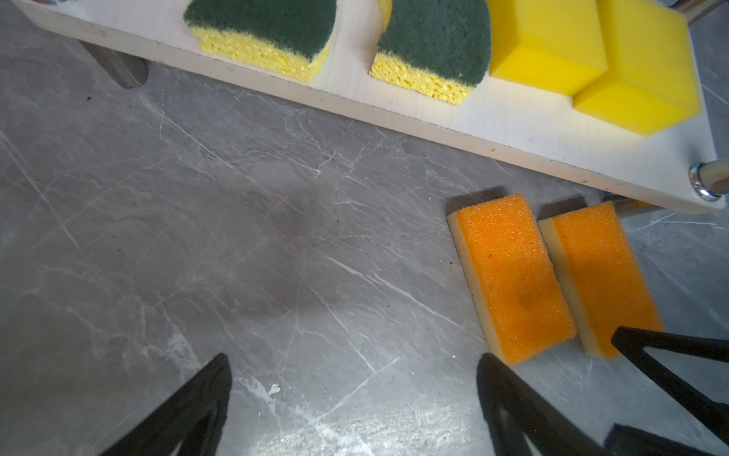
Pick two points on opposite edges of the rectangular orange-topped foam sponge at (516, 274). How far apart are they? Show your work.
Actual size ≈ 7.2 cm
Edge pixels: (471, 292), (550, 262)
Size in the image = √((550 - 471)² + (292 - 262)²) = 85 px
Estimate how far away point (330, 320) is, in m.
0.191
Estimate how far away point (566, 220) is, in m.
0.226
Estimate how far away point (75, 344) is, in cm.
15.9
